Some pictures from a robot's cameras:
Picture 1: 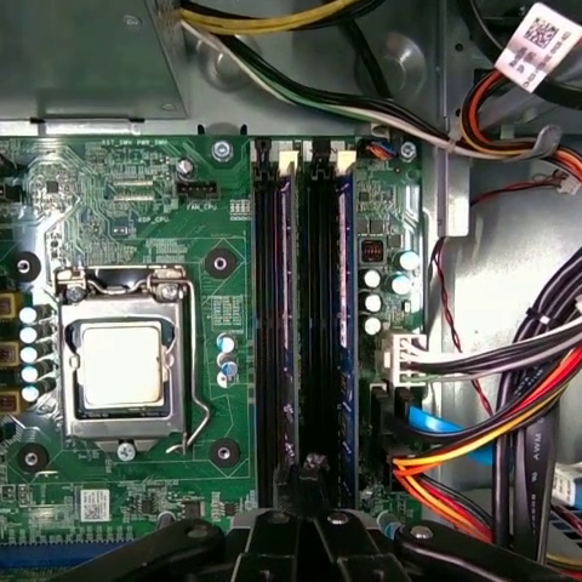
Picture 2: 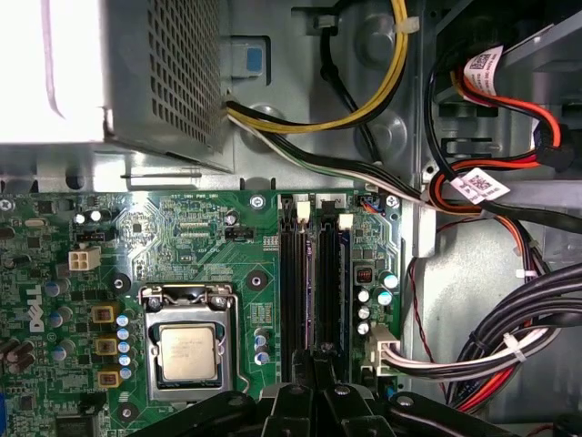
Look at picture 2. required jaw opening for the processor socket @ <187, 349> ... 3.1 centimetres
